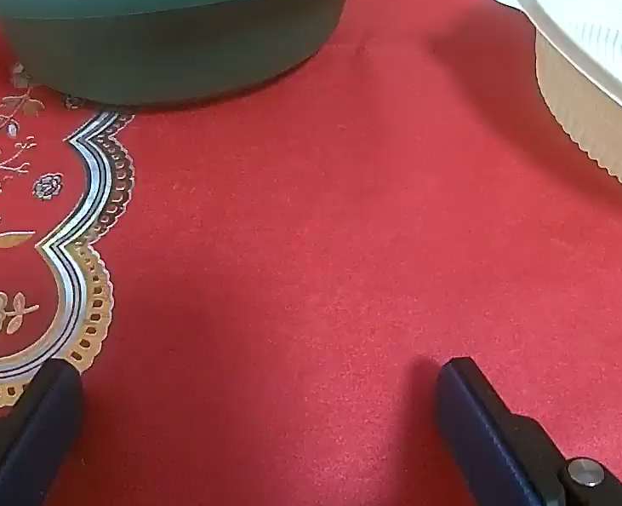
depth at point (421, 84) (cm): 19.3
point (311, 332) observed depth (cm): 13.2
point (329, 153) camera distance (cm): 16.8
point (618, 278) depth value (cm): 14.8
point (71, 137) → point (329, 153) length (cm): 8.9
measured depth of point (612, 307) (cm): 14.2
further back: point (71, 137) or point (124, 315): point (71, 137)
